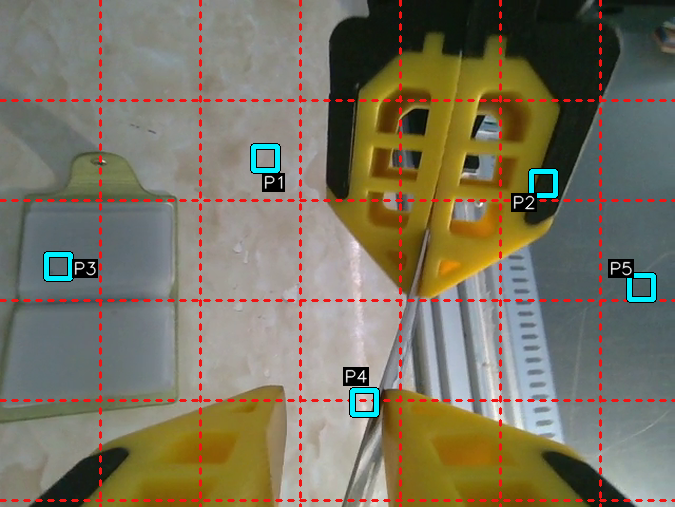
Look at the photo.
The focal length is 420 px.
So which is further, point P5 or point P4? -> point P5
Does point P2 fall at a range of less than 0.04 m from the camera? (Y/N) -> N
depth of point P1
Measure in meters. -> 0.36 m
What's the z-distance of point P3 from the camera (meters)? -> 0.29 m
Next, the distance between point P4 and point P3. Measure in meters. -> 0.25 m
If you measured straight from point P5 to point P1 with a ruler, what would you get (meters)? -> 0.42 m
